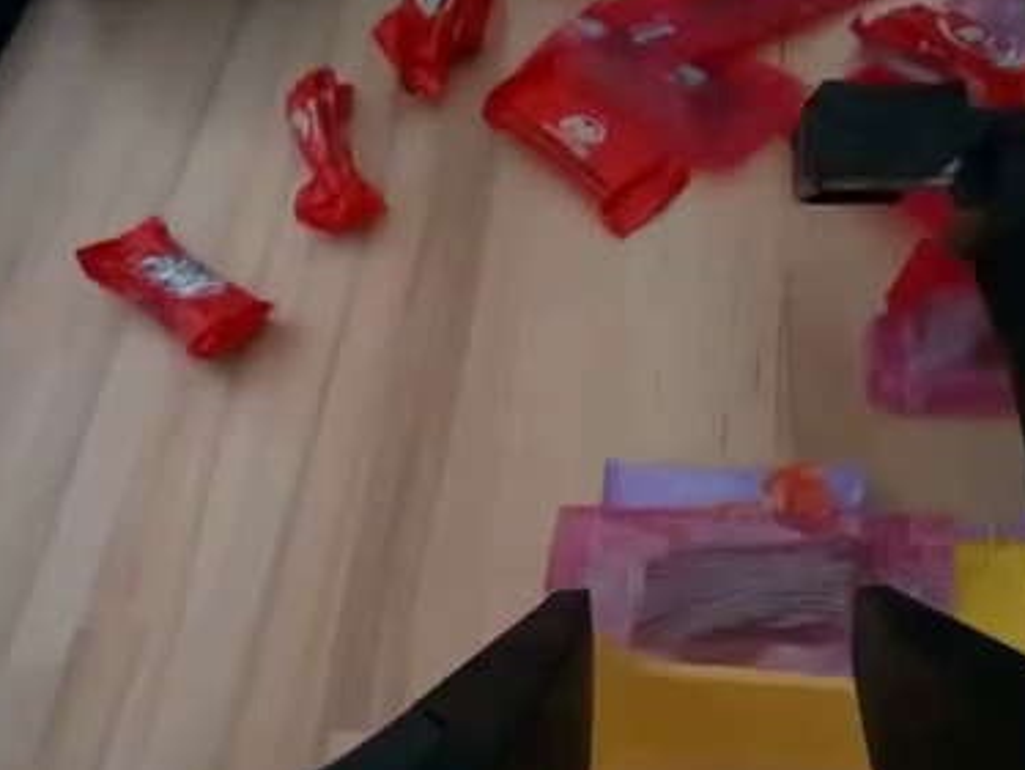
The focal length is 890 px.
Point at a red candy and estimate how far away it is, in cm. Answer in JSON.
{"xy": [215, 316], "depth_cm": 31.6}
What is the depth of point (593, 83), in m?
0.350
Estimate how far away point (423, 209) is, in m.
0.347
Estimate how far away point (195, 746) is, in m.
0.263
